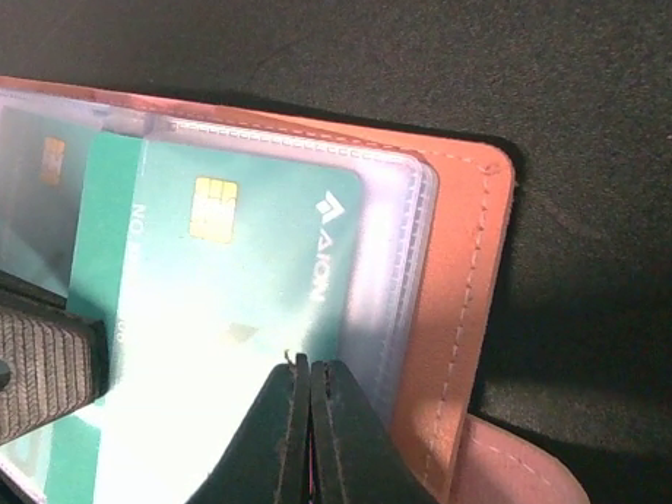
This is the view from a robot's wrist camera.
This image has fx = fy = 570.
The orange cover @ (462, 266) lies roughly 3 cm from the fingertips.
